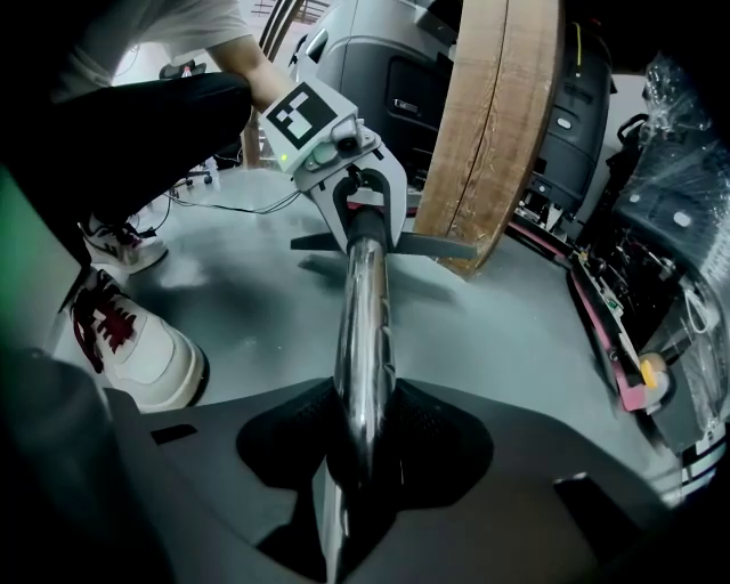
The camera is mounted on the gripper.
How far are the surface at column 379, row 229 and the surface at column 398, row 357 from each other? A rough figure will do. 14 cm.
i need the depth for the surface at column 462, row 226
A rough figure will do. 26 cm.
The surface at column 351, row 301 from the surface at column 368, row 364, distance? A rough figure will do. 4 cm.
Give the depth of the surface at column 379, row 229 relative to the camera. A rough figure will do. 15 cm.
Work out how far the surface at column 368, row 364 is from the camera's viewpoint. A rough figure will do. 9 cm.
